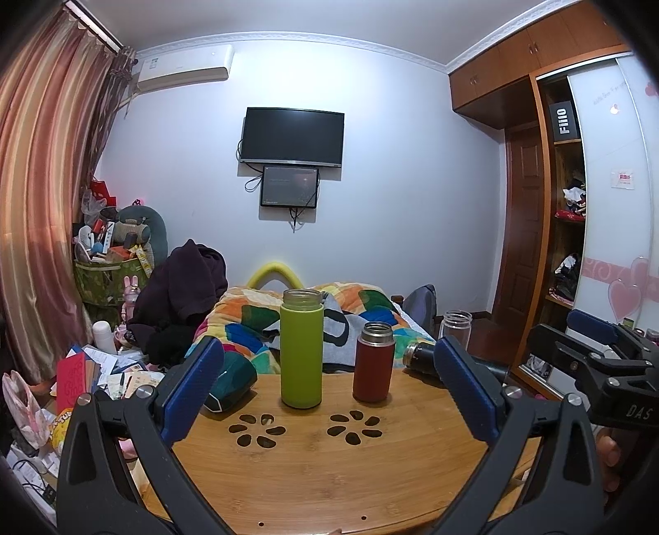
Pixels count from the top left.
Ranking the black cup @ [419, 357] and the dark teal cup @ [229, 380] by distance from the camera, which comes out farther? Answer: the black cup
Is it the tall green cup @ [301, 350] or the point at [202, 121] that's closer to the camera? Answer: the tall green cup @ [301, 350]
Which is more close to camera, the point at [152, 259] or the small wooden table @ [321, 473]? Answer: the small wooden table @ [321, 473]
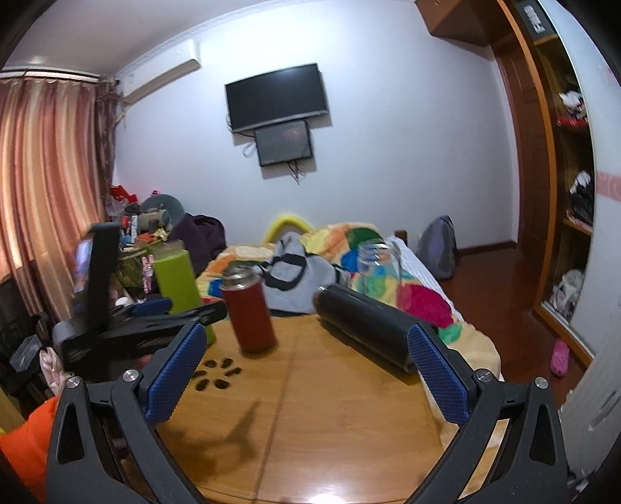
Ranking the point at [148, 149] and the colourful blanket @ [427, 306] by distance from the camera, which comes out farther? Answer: the point at [148, 149]
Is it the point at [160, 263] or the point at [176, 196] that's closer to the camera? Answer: the point at [160, 263]
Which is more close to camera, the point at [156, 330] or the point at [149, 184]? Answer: the point at [156, 330]
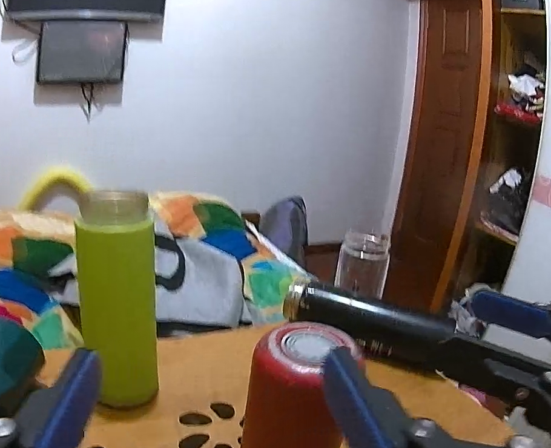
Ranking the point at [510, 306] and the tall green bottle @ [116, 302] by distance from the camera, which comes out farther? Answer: the tall green bottle @ [116, 302]
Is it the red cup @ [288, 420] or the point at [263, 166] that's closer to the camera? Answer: the red cup @ [288, 420]
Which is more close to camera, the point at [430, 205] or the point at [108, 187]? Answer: the point at [108, 187]
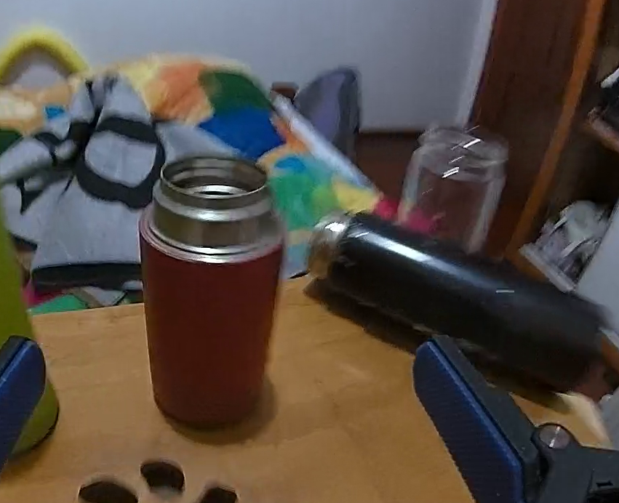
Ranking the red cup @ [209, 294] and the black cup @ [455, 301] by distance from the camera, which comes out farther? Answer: the black cup
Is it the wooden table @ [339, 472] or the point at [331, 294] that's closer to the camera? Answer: the wooden table @ [339, 472]
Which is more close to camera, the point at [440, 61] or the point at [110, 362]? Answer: the point at [110, 362]
